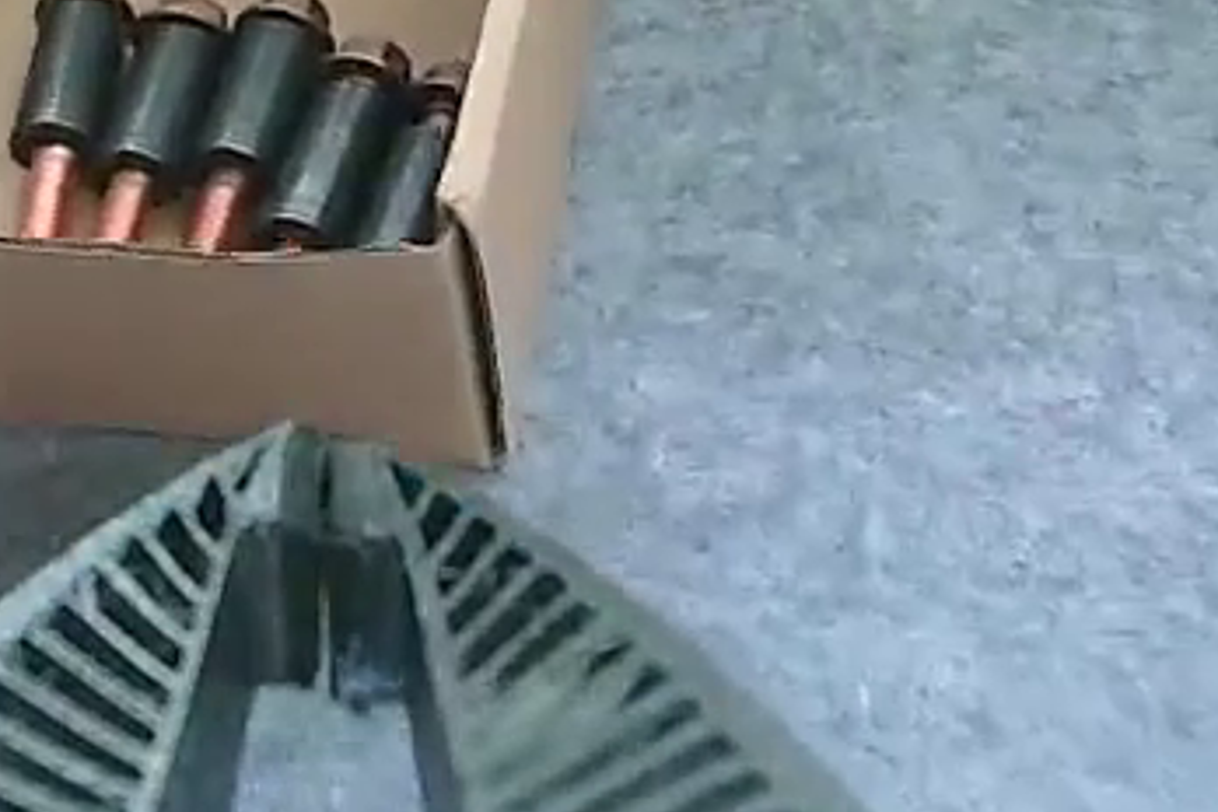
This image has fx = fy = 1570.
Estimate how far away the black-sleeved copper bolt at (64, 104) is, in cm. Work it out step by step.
Actual size ≈ 1.6 cm
Edge pixels: (22, 96), (104, 112)
Size in pixels = √((104 - 22)² + (112 - 96)²) = 84 px
Depth = focal length · actual size / size in pixels = 1570 · 1.6 / 84 = 29.9 cm
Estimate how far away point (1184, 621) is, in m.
0.236
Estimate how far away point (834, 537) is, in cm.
25.1
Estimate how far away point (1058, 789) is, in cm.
22.2
